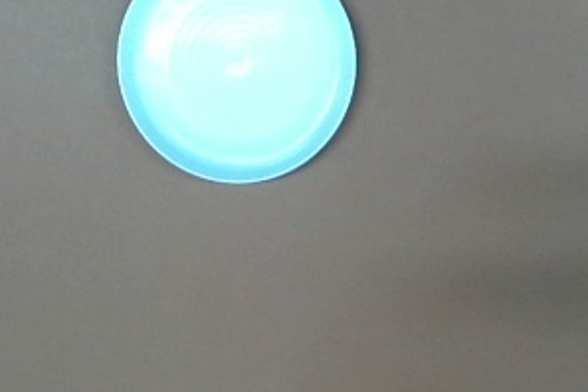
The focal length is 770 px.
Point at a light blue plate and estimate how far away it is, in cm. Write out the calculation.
Pixel: (236, 56)
Opposite edges: (117, 62), (355, 62)
Span in the image = 355 − 117 = 238 px
Actual span ≈ 18.4 cm
Depth = focal length × actual span ÷ span in the image = 770 × 18.4 ÷ 238 = 59.5 cm
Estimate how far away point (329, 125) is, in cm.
60.4
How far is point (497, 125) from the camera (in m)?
0.611
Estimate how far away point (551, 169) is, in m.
0.615
